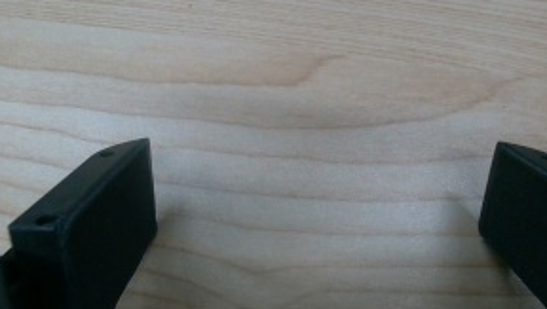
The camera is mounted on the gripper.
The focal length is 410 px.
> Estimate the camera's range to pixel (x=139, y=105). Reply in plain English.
The depth of pixel (x=139, y=105) is 5.6 inches.
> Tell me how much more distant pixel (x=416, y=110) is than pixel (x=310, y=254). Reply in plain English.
Measured from the camera, pixel (x=416, y=110) sits behind pixel (x=310, y=254) by 0.8 inches.
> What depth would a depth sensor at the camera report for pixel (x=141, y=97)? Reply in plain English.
From where the picture was taken, pixel (x=141, y=97) is about 5.6 inches away.
